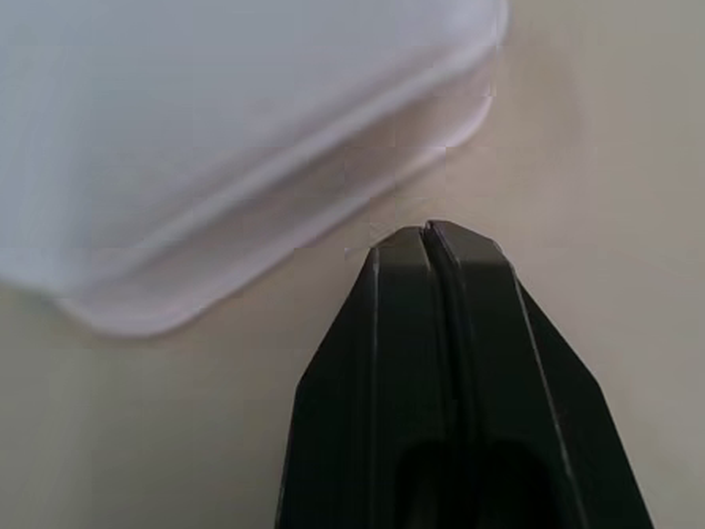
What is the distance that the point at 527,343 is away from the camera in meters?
0.063

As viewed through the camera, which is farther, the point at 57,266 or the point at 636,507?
the point at 57,266

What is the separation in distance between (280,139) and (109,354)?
4.5 centimetres

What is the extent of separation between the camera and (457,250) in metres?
0.074

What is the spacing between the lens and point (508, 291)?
0.223 feet

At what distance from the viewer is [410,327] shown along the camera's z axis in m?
0.065

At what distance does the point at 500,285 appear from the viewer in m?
0.069

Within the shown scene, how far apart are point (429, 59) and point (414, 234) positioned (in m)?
0.032

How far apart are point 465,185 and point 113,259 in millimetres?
61

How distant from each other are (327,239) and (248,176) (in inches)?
0.95

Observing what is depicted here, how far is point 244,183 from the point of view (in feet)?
0.289

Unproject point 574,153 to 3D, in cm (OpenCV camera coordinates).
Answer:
(4.2, -2.1, 11.4)

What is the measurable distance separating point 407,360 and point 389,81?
4.9 centimetres

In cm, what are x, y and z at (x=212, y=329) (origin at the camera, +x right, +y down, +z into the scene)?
(-2.2, 1.0, 10.3)

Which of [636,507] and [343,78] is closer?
[636,507]

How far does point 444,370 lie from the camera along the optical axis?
0.202ft

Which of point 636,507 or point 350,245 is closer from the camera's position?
point 636,507

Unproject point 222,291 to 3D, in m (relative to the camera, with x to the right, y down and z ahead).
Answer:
(-0.021, 0.004, 0.105)

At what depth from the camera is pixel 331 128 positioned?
89 mm

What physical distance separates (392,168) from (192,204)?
0.038 m

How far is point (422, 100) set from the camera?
99mm
